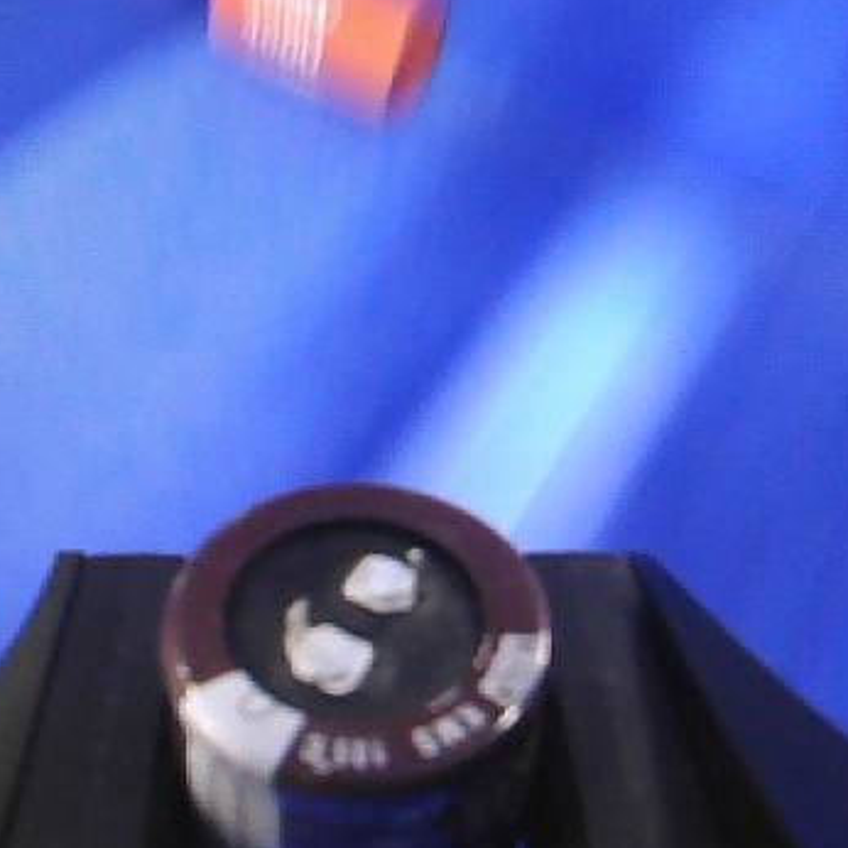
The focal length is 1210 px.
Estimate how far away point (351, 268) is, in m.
0.410
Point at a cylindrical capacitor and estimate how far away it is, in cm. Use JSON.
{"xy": [356, 636], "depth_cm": 8.9}
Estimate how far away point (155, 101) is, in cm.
45.4
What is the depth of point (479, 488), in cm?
34.7
